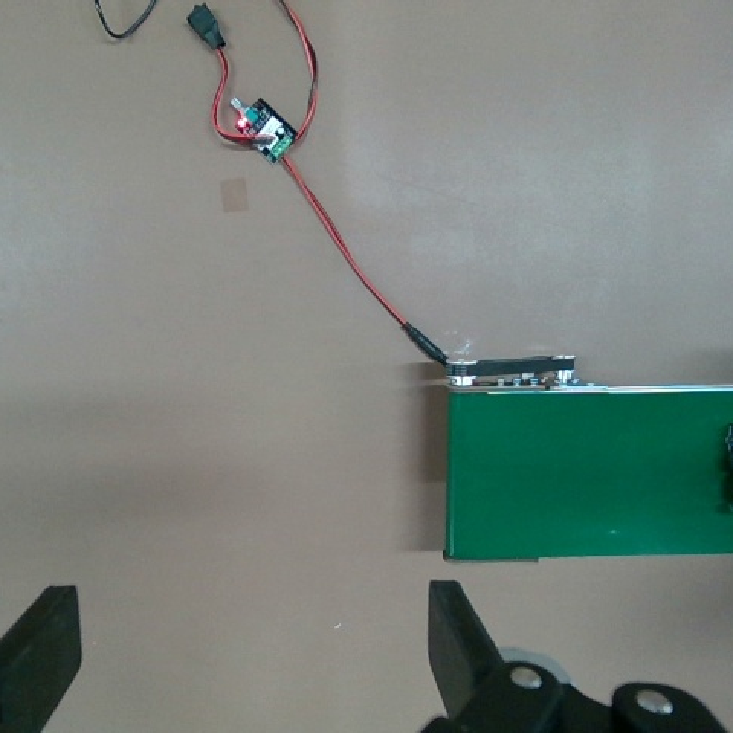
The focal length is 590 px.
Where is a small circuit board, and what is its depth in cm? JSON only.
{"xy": [257, 121], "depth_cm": 52.9}
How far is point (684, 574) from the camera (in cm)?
59.7
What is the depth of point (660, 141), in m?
0.536
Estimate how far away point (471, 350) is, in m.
0.563
